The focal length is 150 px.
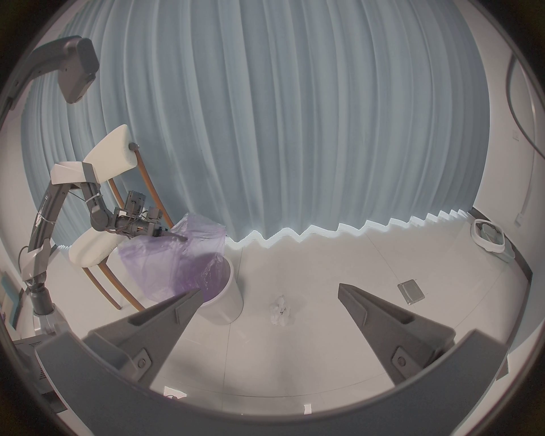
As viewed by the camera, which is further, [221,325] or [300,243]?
[300,243]

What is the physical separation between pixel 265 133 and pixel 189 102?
0.412m

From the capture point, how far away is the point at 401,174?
2.360ft

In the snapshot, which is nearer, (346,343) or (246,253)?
(346,343)

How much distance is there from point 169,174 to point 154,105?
1.280 ft

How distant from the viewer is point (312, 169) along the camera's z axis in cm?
72.7

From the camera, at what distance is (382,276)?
2.220 feet

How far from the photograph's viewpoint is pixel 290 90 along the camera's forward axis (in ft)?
1.622

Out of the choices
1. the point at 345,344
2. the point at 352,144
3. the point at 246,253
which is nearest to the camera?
the point at 345,344

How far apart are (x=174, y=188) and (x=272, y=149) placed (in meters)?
0.627

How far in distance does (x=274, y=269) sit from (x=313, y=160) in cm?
63.1

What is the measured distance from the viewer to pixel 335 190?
79.6 centimetres

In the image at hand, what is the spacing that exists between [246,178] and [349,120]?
0.594 meters

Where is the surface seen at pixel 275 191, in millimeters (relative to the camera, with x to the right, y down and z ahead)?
(18, -150, 822)

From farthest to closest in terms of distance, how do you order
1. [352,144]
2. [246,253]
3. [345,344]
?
[246,253]
[352,144]
[345,344]

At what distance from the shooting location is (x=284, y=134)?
2.000ft

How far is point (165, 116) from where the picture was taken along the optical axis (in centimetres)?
52.7

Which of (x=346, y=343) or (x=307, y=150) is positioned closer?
(x=346, y=343)

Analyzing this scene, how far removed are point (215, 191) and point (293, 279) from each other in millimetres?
650

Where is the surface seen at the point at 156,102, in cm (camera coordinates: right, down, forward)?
(-56.8, -56.6, 48.7)

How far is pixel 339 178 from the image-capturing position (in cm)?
75.1

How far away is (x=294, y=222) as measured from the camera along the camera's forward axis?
958mm

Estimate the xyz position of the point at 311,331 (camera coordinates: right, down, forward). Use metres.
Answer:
(0.162, 0.469, 0.506)
